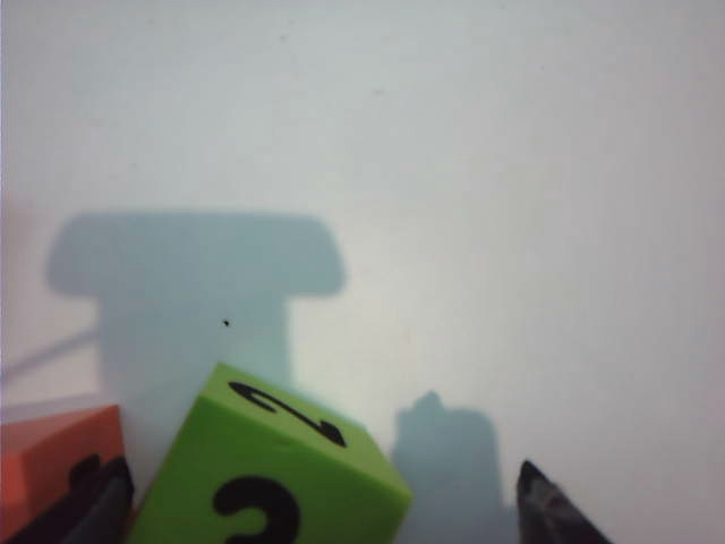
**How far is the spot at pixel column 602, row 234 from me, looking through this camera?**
16.7 centimetres.

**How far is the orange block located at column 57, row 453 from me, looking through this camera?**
11.1 centimetres.

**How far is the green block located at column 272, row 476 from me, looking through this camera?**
10.0 centimetres.

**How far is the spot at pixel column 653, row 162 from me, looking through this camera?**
17.1 centimetres.

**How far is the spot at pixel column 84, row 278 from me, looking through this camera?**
14.9 centimetres.

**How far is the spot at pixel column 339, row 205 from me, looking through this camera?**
15.8 centimetres.

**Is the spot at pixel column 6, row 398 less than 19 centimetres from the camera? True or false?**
True.

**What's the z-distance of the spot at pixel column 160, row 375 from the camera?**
14.9 centimetres.

